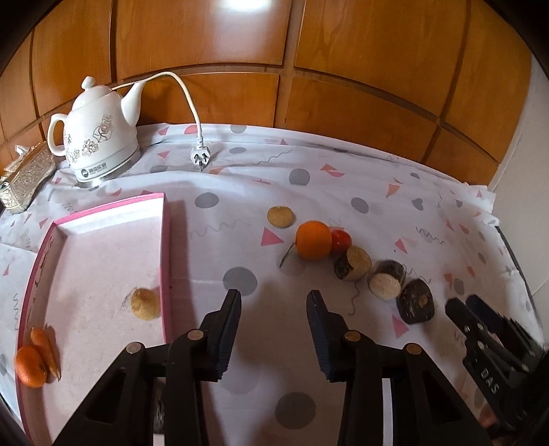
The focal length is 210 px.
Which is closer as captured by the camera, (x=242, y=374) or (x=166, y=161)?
(x=242, y=374)

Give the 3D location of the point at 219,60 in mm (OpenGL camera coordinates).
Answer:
(-101, 336, -282)

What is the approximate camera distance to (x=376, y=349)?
6.5 cm

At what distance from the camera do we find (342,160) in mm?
373

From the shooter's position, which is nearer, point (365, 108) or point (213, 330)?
point (213, 330)

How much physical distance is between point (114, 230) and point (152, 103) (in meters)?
0.315

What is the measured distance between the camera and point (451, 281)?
21.8 cm

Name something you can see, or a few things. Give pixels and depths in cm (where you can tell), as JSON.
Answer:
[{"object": "red tomato", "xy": [341, 238], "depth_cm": 21.5}, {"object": "pink tray", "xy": [166, 247]}, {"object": "tan round fruit", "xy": [144, 304], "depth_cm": 13.4}, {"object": "white kettle", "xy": [99, 144]}, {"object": "carrot", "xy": [44, 346]}, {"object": "silver tissue box", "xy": [24, 178]}]

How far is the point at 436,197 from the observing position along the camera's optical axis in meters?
0.318

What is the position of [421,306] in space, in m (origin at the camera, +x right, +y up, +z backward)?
(0.150, -0.068, -0.165)

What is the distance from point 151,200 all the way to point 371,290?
0.856ft

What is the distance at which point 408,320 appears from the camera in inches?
6.69

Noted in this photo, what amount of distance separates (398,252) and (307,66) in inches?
14.16

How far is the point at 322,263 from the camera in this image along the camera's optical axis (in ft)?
0.705

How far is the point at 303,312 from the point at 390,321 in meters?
0.094

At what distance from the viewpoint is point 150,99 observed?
0.322 m

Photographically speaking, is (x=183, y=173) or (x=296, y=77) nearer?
(x=183, y=173)

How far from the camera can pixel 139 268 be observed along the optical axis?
17.7cm
